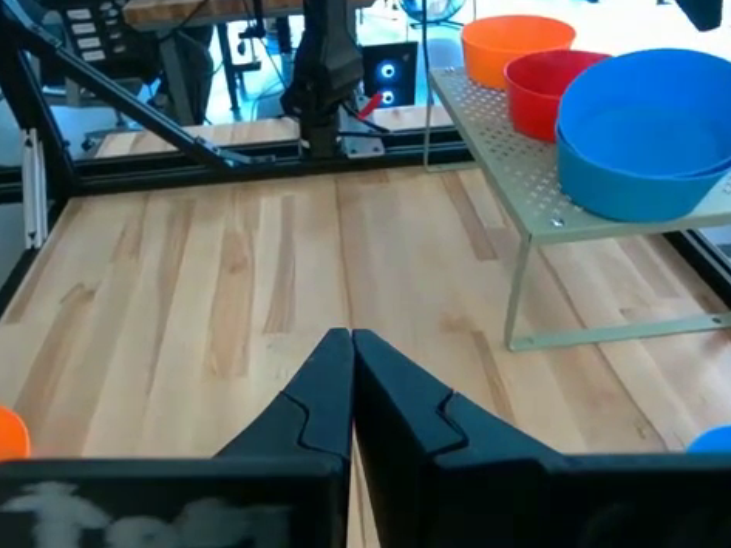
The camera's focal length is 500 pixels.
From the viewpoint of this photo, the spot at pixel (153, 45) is 165.1 centimeters away.
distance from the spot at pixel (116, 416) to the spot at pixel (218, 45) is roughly 206.3 centimeters
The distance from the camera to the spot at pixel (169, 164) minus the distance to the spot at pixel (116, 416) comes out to 28.4 centimeters.
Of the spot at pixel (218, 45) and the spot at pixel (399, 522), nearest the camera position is the spot at pixel (399, 522).
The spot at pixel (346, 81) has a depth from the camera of 62.2 centimeters.
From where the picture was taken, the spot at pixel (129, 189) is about 67.3 centimeters away.
